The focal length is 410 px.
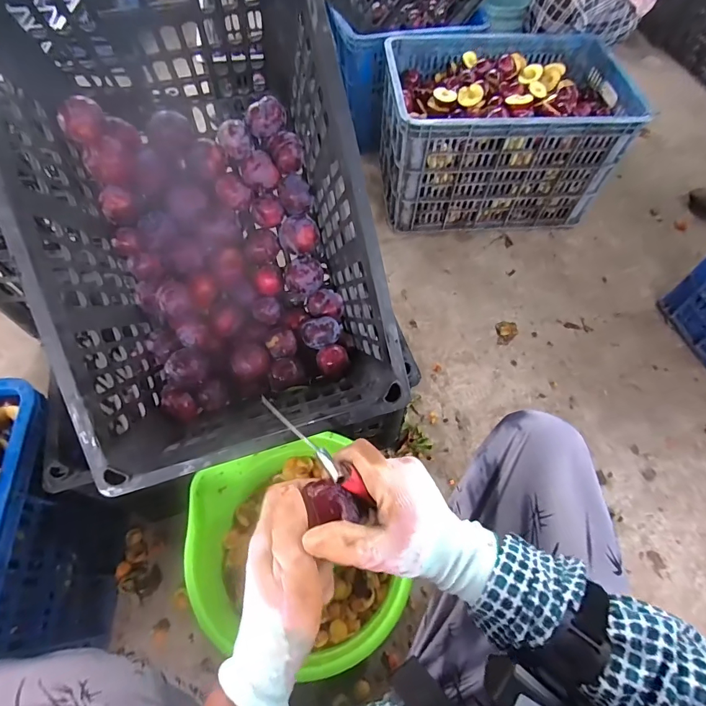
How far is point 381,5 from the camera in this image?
1.030 metres

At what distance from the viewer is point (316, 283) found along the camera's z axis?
645 millimetres

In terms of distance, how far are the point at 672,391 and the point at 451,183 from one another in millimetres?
672

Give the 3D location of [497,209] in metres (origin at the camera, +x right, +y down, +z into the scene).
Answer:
(0.376, -0.374, 1.068)

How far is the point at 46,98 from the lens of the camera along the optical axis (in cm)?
47.8

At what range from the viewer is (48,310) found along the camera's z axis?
1.281 ft

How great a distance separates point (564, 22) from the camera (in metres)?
0.939

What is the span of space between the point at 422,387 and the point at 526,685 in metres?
0.613

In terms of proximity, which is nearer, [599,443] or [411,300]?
[599,443]

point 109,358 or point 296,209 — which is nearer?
point 109,358

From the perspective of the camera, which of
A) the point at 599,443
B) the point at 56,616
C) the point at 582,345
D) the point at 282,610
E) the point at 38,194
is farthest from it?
the point at 582,345

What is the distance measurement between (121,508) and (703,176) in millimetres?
1775

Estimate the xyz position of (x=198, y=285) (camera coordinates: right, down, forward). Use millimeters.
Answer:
(-230, -101, 609)

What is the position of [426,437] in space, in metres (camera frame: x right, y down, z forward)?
(0.146, 0.167, 0.817)

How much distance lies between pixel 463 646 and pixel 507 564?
143 millimetres

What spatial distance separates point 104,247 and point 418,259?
2.389 feet

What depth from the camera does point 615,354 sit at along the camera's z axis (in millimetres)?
940

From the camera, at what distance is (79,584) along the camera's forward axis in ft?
2.015

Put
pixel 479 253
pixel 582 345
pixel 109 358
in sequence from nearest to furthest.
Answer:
1. pixel 109 358
2. pixel 582 345
3. pixel 479 253

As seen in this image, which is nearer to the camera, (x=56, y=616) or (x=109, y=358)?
(x=109, y=358)

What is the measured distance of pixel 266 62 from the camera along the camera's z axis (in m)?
0.551

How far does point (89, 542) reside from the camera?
0.649 meters

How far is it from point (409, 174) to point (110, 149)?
2.001 ft
